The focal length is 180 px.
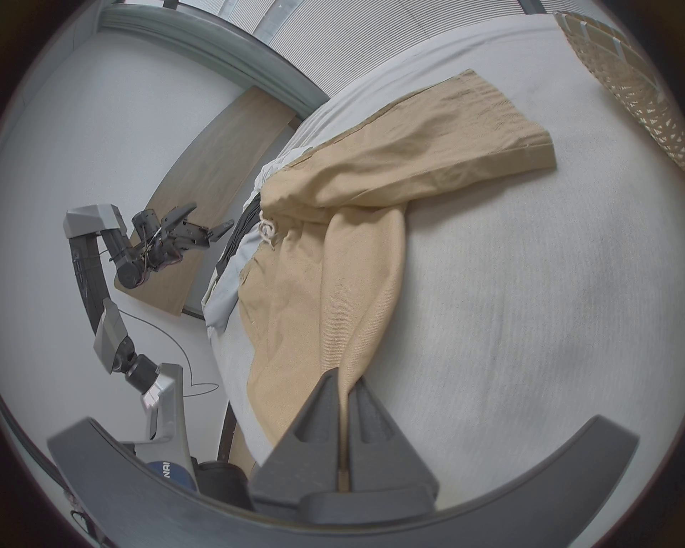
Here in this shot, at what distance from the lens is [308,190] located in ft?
0.59

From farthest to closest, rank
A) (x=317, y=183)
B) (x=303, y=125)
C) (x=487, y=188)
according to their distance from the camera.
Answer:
(x=303, y=125) > (x=317, y=183) > (x=487, y=188)

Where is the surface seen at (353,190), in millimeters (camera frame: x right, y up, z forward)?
(10, 70, 145)

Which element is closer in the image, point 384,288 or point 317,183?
point 384,288

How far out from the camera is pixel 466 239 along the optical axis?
0.10 m

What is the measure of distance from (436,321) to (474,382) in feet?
0.13

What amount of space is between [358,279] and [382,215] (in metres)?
0.06

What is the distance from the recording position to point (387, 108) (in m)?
0.24

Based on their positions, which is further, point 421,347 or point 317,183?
point 317,183

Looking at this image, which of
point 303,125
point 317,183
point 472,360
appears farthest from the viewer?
point 303,125

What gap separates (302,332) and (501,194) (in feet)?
0.59

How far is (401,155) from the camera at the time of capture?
140 millimetres

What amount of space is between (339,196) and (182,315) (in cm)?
113.7

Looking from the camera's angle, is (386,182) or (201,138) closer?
(386,182)

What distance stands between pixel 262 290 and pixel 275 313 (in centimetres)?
11.2

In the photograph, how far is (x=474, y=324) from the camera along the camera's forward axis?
0.08 metres

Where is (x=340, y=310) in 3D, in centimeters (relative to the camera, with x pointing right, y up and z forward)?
(-0.1, -2.1, 10.9)

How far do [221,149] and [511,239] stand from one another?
1.27 m

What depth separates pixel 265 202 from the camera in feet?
0.75

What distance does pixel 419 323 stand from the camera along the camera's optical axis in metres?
0.10

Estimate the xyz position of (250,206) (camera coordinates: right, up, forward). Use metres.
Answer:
(-0.291, 0.219, 0.530)

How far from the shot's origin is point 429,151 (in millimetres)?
134

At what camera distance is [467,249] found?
0.10 meters
